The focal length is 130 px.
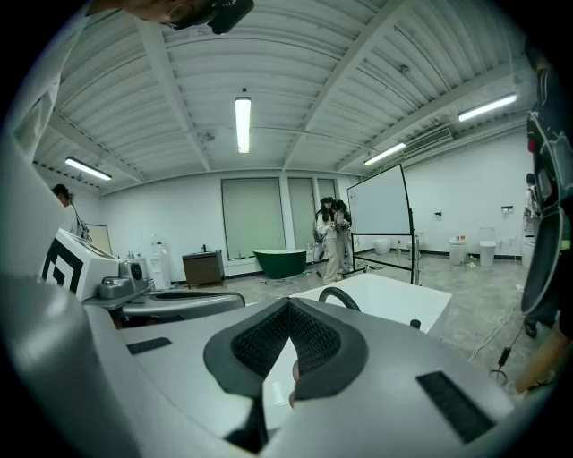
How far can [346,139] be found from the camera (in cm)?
313.3

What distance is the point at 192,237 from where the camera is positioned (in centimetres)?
371.5

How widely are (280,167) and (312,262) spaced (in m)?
3.343

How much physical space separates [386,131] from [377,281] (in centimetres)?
381.4

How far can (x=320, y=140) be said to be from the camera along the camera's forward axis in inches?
124.77

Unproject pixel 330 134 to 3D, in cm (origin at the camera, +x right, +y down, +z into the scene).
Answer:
(110.1, -237.8, 296.0)

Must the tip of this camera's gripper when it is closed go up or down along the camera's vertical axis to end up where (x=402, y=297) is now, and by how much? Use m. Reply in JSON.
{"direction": "down", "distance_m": 0.548}

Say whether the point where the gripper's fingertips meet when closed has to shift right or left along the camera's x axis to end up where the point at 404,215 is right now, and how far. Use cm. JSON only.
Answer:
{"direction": "right", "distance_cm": 171.4}

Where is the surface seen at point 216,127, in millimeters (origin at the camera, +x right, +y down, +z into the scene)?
(-1421, -2005, 2145)

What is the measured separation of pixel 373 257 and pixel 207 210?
570.5 centimetres

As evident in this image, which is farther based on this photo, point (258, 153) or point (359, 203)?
point (258, 153)

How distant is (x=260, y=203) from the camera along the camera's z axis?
433.9 cm

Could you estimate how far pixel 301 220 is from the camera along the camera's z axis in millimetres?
4756

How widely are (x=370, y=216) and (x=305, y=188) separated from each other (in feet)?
9.604

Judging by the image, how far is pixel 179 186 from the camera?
3581 millimetres

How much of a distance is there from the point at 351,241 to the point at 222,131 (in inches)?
151.02

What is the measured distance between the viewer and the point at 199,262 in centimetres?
338.7

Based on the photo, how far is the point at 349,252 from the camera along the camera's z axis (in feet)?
10.469

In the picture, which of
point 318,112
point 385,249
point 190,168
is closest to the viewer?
point 318,112

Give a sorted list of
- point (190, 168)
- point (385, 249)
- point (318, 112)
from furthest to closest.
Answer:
point (385, 249)
point (190, 168)
point (318, 112)

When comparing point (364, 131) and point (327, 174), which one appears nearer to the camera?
point (364, 131)

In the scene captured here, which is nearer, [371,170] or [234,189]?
[234,189]

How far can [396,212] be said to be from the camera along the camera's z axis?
5.758 feet

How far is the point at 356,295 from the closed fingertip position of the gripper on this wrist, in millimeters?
1391

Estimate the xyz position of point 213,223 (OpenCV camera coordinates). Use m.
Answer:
(-2.302, -0.145, 3.901)

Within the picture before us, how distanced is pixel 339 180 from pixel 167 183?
20.447 ft

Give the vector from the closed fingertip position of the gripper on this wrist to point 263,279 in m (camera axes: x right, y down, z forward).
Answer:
(-0.702, 1.487, 3.735)
